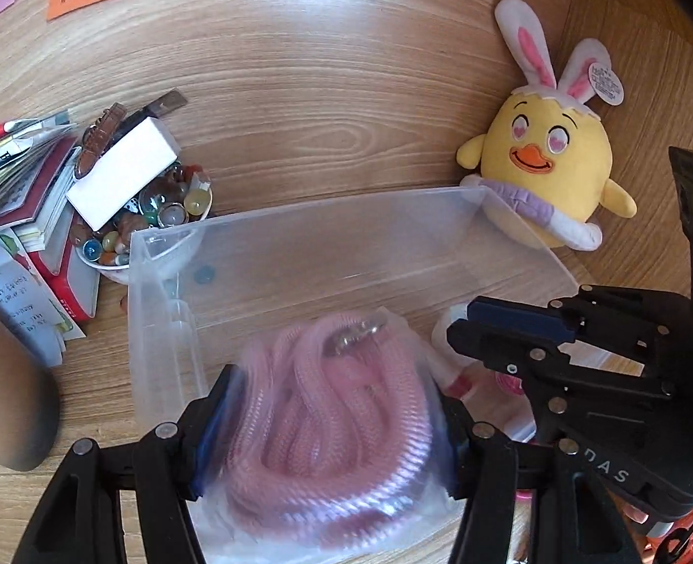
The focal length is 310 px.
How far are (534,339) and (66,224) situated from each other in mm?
271

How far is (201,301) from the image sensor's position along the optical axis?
0.19m

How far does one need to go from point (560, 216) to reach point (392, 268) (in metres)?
0.16

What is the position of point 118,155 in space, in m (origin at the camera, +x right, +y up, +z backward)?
(-0.128, 0.074, -0.129)

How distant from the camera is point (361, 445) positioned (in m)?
0.07

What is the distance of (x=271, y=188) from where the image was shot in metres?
0.28

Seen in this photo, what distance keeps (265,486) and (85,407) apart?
6.60 inches

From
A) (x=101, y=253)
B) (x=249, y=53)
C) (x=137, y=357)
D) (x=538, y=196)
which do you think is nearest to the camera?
(x=137, y=357)

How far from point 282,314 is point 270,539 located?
0.521ft

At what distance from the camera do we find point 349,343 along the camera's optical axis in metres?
0.10

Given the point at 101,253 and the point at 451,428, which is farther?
the point at 101,253

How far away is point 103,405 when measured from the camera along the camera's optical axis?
0.14m

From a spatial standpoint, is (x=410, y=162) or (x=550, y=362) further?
(x=410, y=162)

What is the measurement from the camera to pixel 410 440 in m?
0.07

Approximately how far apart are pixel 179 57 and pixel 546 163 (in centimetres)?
31.8

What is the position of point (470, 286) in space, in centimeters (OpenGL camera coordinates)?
(10.7, -0.4, -25.2)

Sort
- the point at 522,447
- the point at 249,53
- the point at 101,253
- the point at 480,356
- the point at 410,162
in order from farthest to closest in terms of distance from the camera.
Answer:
the point at 410,162 → the point at 249,53 → the point at 101,253 → the point at 480,356 → the point at 522,447

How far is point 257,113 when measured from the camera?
21.7cm

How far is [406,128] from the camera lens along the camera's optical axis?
287 mm

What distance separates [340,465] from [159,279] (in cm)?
15.1

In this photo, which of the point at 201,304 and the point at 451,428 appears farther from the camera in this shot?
the point at 201,304

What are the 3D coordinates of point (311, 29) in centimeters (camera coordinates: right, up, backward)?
(-2.3, 19.5, -17.8)

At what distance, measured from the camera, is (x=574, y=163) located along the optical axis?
0.21 metres
